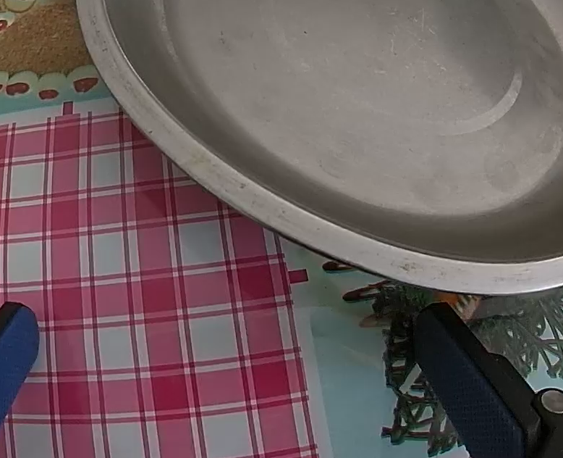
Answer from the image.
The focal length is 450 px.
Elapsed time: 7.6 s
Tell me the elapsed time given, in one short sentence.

The elapsed time is 7.6 s.

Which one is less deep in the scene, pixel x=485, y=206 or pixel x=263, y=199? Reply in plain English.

Pixel x=263, y=199 is closest.

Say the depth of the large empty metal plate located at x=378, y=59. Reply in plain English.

That's 14.9 cm.

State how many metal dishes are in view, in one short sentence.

There is one metal dish in view.

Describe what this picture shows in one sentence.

An empty, round-edged metal dish sits on a colorful printed surface, with dark gripper fingers visible at the lower left and lower right edges.

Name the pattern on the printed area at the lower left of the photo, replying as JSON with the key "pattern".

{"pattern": "plaid"}

